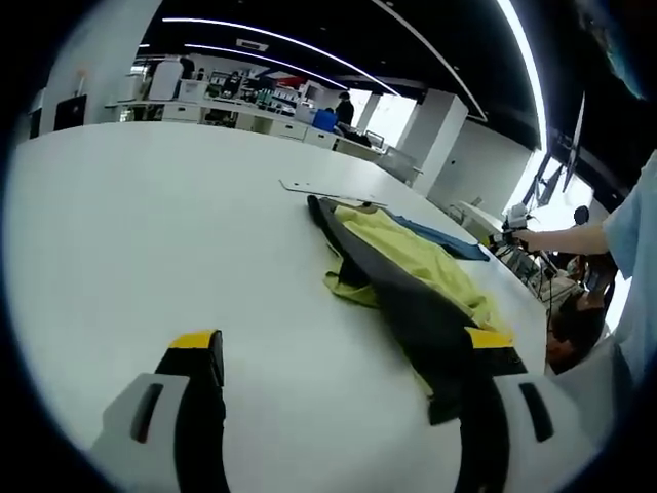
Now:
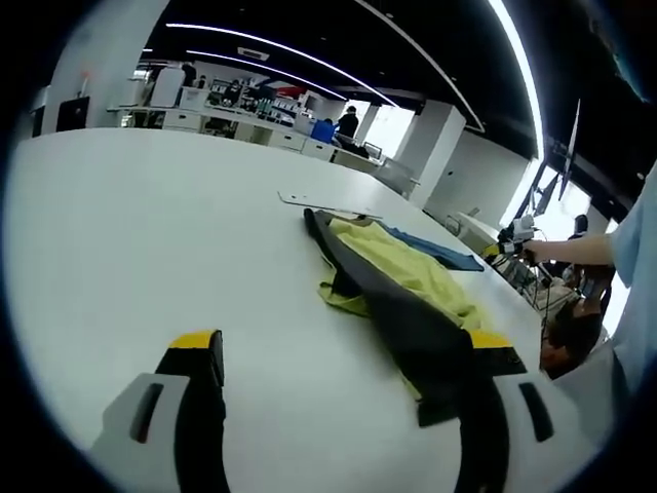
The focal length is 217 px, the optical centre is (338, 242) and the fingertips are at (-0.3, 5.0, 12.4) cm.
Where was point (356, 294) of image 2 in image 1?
[364, 283]
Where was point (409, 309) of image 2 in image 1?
[418, 299]
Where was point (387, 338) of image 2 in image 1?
[397, 329]
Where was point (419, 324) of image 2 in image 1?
[431, 314]
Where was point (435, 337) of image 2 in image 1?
[445, 329]
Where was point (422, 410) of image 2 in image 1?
[433, 407]
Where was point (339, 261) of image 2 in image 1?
[345, 249]
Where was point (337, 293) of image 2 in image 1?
[344, 282]
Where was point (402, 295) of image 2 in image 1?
[412, 284]
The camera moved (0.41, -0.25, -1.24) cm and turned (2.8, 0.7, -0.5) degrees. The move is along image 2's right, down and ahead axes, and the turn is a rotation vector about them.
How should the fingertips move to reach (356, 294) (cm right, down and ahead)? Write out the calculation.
Same point in image 1: (364, 283)
Lens distortion: small
Without the rotation = (364, 283) rotated by (-2.8, -0.7, 0.5) degrees = (361, 294)
Disparity in x = 361 - 356 = 5 px, too small to triangulate
Depth: about 24.0 cm
Right of the camera: about 2.1 cm
Down from the camera: about 5.9 cm
Offset = (right, down, depth) - fingertips = (2.1, 5.9, 24.0) - (-0.3, 5.0, 12.4) = (2.4, 0.9, 11.6) cm
Is that point where the fingertips would close? no
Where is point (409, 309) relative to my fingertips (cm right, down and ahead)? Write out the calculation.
Same point in image 1: (418, 299)
Lens distortion: small
Without the rotation = (418, 299) rotated by (-2.8, -0.7, 0.5) degrees = (416, 311)
Disparity in x = 416 - 409 = 7 px, too small to triangulate
Depth: about 20.9 cm
Right of the camera: about 7.3 cm
Down from the camera: about 7.0 cm
Offset = (right, down, depth) - fingertips = (7.3, 7.0, 20.9) - (-0.3, 5.0, 12.4) = (7.6, 2.0, 8.5) cm
Is that point where the fingertips would close? no
